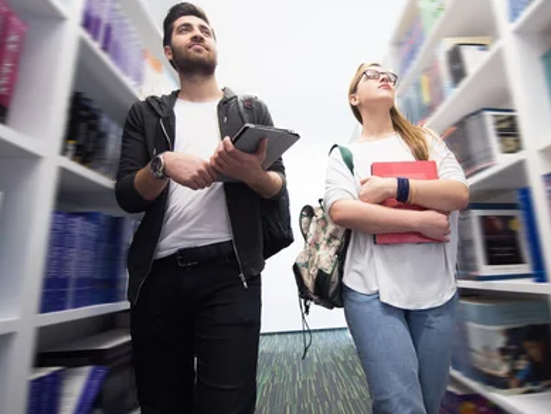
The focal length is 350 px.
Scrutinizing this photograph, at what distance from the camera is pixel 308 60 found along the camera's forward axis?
372 centimetres

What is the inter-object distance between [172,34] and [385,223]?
1.01 metres

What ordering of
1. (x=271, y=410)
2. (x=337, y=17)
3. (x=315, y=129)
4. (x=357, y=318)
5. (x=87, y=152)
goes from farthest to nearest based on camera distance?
(x=315, y=129)
(x=337, y=17)
(x=271, y=410)
(x=87, y=152)
(x=357, y=318)

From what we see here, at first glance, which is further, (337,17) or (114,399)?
(337,17)

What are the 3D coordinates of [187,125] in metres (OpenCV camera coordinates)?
(-0.28, -0.27, 1.19)

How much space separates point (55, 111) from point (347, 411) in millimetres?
2142

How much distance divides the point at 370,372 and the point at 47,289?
892 mm

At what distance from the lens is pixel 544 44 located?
104cm

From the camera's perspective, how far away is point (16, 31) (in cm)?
96

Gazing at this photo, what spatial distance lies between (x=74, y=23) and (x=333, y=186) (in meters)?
0.91

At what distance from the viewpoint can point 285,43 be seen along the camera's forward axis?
3.41m

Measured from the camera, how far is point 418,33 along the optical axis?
188 cm

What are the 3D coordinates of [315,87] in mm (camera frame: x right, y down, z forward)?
(523, -1520, 4312)

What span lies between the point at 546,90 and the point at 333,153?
722 mm

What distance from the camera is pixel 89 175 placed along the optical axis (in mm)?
1182

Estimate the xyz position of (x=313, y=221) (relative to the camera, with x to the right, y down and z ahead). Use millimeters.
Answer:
(146, 52, 1255)

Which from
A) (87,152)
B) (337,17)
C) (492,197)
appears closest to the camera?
(87,152)

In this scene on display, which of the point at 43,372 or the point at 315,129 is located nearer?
the point at 43,372

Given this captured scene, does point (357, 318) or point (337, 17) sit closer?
point (357, 318)

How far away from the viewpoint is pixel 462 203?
3.18 feet

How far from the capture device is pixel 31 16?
1070 millimetres

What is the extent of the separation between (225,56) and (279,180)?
302cm

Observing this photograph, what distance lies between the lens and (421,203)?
0.96 meters
